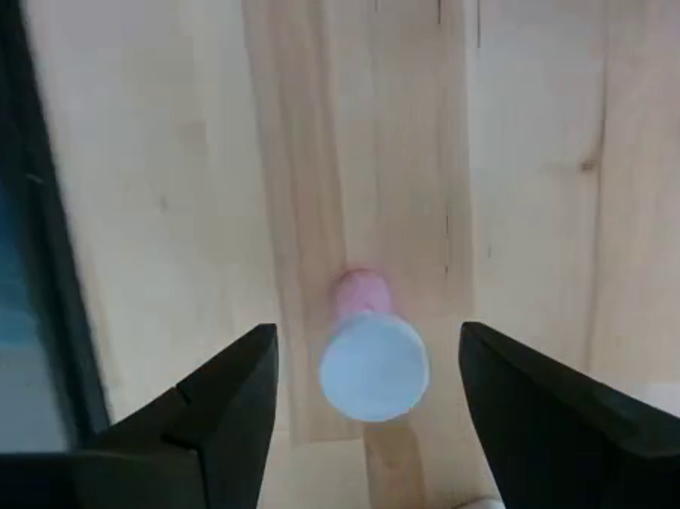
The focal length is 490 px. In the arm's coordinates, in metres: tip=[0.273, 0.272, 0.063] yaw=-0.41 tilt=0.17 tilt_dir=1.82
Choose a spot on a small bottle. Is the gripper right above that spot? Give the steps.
Small bottle: pixel (370, 360)
Going straight down, the gripper lands at: (380, 337)
Offset right in the image ≈ -0.002 m
Offset up in the image ≈ -0.006 m
Image right, in the arm's axes = (cos(yaw), sin(yaw)) = (cos(-0.41), sin(-0.41)) = (0.917, -0.399)
Image up, in the arm's axes = (-sin(yaw), cos(yaw)) = (0.399, 0.917)
Move = offset right × image right + offset up × image up = -0.002 × (0.917, -0.399) + (-0.006) × (0.399, 0.917) = (-0.004, -0.005) m
New position = tip + move = (0.273, 0.272) + (-0.004, -0.005) = (0.269, 0.267) m
Distance to move = √((-0.004)² + (-0.005)²) = 0.006 m
Lined up (within 0.02 m)? 0.006 < 0.02, so yes
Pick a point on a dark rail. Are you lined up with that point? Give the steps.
Dark rail: pixel (39, 225)
Going straight down, the gripper lands at: (380, 337)
Offset right in the image ≈ -0.122 m
Offset up in the image ≈ 0.018 m
Image right, in the arm's axes = (cos(yaw), sin(yaw)) = (cos(-0.41), sin(-0.41)) = (0.917, -0.399)
Image up, in the arm's axes = (-sin(yaw), cos(yaw)) = (0.399, 0.917)
Move = offset right × image right + offset up × image up = -0.122 × (0.917, -0.399) + 0.018 × (0.399, 0.917) = (-0.105, 0.065) m
New position = tip + move = (0.273, 0.272) + (-0.105, 0.065) = (0.168, 0.337) m
Distance to move = √((-0.105)² + 0.065²) = 0.123 m
Lined up (within 0.02 m)? 0.123 ≥ 0.02, so no
